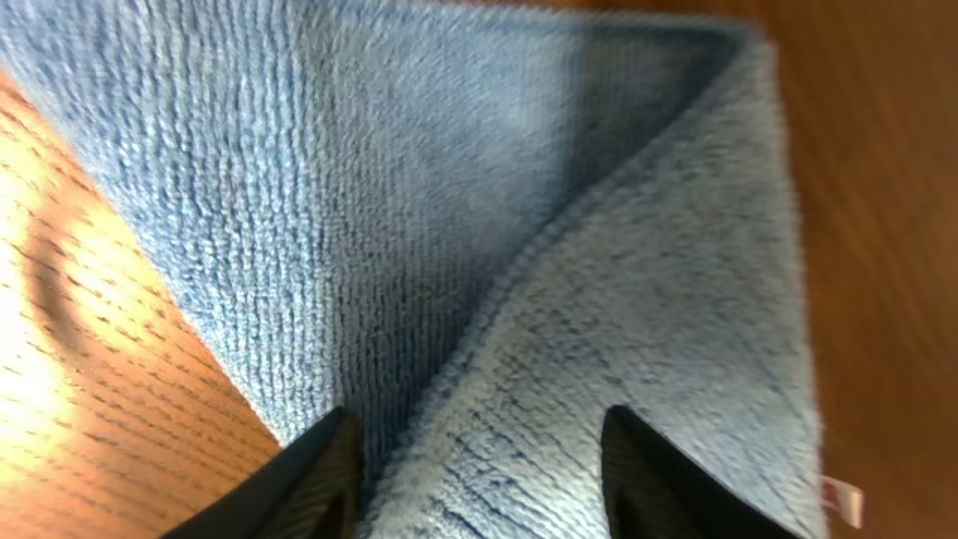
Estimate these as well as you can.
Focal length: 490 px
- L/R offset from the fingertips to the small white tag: Right by 14 centimetres
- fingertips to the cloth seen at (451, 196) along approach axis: 3 centimetres
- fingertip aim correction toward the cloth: Left by 1 centimetre; up by 4 centimetres
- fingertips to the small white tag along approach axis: 6 centimetres
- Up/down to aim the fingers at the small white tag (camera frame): Down
